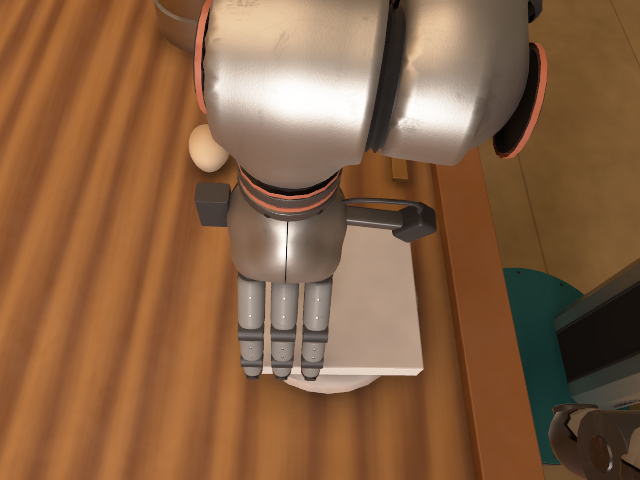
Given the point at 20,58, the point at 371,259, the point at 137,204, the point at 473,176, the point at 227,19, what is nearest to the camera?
the point at 227,19

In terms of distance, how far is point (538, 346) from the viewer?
1100mm

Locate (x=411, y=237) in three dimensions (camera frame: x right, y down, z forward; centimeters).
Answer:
(6.0, -0.2, 32.4)

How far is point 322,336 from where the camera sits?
1.146 ft

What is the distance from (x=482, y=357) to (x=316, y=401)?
0.175 m

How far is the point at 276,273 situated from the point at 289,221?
0.040 metres

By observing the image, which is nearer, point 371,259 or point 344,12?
point 344,12

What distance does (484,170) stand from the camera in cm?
164.3

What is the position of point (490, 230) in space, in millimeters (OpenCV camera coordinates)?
(200, -11, 579)

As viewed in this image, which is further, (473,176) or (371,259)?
(473,176)

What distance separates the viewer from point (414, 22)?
19.0cm

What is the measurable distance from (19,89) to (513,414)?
2.310 feet

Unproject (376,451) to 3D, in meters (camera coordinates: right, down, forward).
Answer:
(0.054, 0.202, 0.472)

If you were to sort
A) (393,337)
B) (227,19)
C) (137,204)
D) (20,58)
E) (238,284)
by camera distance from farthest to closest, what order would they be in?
(20,58) > (137,204) > (393,337) > (238,284) > (227,19)

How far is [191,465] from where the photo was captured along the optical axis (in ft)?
1.486

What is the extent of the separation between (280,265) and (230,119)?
118 mm

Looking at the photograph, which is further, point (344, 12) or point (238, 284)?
point (238, 284)

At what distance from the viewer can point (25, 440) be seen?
451 mm

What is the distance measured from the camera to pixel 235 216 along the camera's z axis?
0.303 meters

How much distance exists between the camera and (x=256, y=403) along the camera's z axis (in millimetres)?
483

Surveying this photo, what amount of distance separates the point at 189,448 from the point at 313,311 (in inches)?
8.72

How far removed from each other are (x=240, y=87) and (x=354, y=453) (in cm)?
39.0

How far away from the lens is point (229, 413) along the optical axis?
47.7 centimetres
